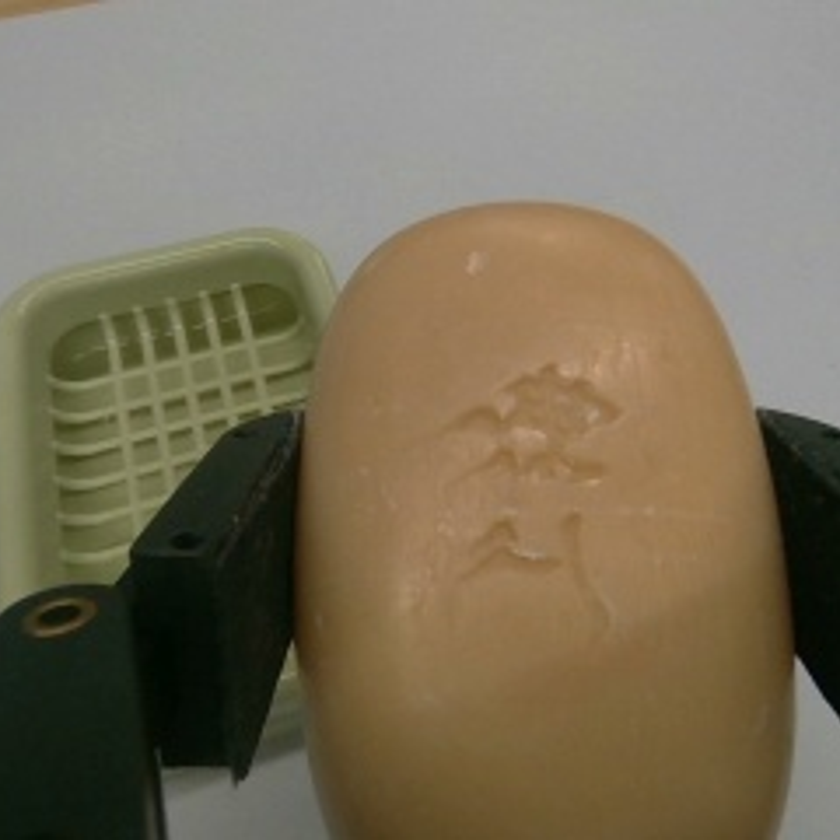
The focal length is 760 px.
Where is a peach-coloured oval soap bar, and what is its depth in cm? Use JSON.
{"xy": [544, 607], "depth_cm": 7.2}
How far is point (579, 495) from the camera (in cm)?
7.6
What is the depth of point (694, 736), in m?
0.071
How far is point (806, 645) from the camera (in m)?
0.082
